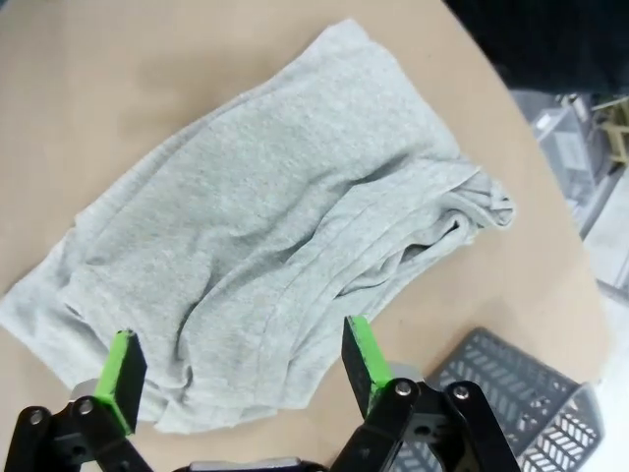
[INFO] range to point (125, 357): 4.3 in
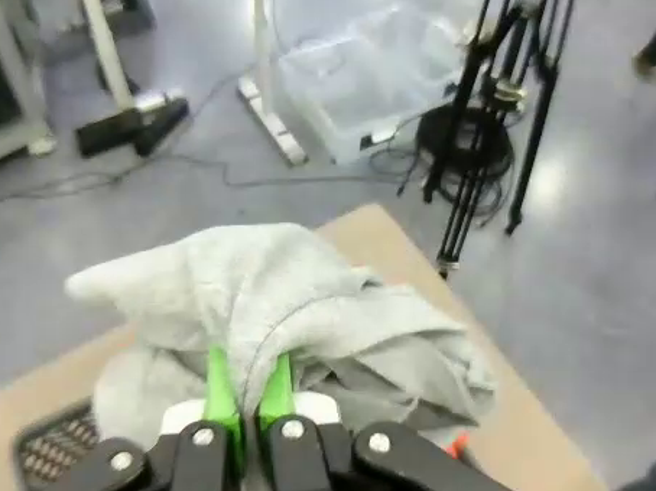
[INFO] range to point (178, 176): 72.5 in
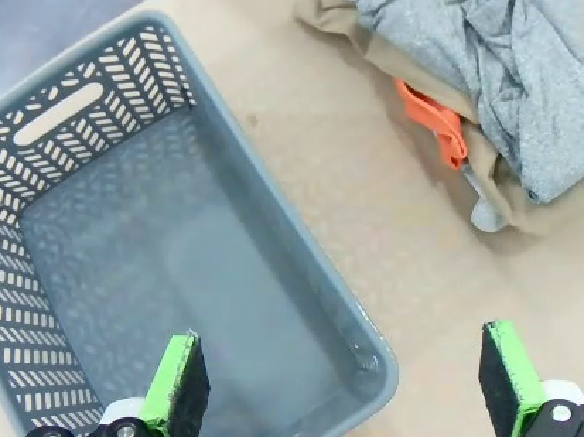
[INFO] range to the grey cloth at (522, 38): 12.9 in
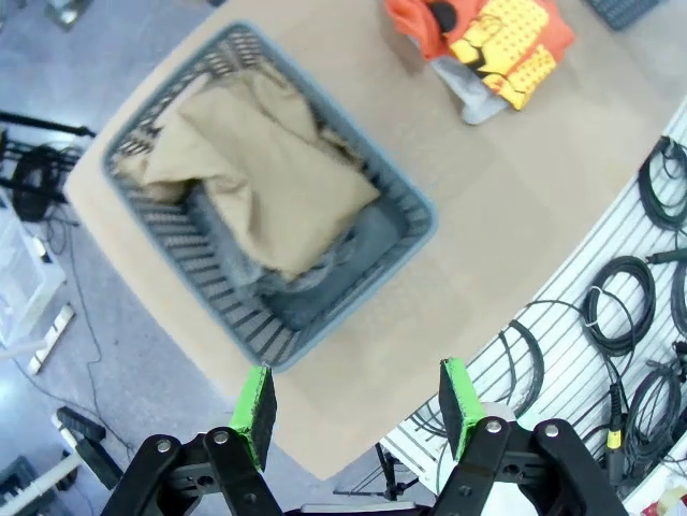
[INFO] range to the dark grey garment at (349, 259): 18.2 in
